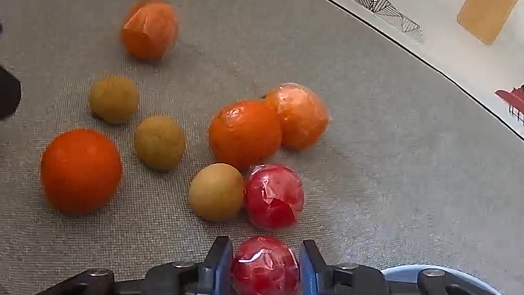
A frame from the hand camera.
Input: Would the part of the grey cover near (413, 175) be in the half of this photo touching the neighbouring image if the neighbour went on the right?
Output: Yes
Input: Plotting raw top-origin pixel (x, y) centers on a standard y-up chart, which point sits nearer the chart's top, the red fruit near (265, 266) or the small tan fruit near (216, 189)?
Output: The red fruit
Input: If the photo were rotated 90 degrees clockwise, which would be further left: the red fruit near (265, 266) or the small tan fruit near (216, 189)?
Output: The red fruit
